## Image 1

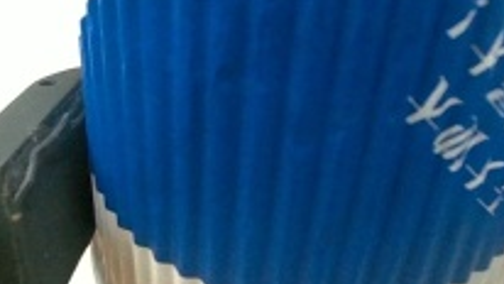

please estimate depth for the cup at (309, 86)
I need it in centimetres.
The cup at (309, 86) is at a depth of 5.7 cm.
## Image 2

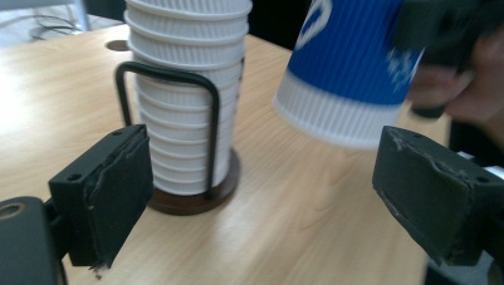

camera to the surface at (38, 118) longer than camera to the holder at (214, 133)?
Yes.
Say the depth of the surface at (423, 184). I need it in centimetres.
Looking through the camera, the surface at (423, 184) is about 7.7 cm away.
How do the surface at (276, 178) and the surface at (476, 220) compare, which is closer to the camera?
Of the two, the surface at (276, 178) and the surface at (476, 220), the one nearest the camera is the surface at (476, 220).
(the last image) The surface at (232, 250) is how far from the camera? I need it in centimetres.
The picture puts the surface at (232, 250) at a depth of 21.8 cm.
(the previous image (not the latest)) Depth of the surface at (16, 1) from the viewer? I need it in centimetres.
Measured from the camera, the surface at (16, 1) is 33.6 cm away.
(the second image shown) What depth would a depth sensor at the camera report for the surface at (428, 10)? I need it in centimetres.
Seen from the camera, the surface at (428, 10) lies at a depth of 11.3 cm.
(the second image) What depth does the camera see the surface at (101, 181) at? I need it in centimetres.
The picture puts the surface at (101, 181) at a depth of 7.0 cm.
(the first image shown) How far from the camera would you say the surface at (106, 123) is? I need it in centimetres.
The z-distance from the camera to the surface at (106, 123) is 7.2 cm.
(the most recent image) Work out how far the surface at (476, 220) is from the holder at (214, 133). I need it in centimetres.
The direct distance between the surface at (476, 220) and the holder at (214, 133) works out to 15.1 cm.
